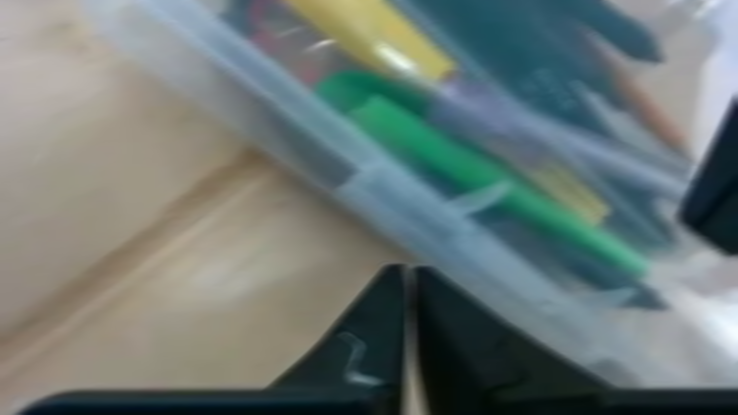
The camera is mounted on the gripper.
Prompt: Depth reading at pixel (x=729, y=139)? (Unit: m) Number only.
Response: 0.10

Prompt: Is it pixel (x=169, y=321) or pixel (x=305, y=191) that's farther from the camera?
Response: pixel (x=305, y=191)

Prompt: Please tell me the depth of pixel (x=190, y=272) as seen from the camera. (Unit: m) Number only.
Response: 0.12

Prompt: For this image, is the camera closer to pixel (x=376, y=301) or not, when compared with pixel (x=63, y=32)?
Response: yes

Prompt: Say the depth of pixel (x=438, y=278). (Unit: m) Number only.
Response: 0.10

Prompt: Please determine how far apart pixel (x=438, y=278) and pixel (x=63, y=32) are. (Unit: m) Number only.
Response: 0.10

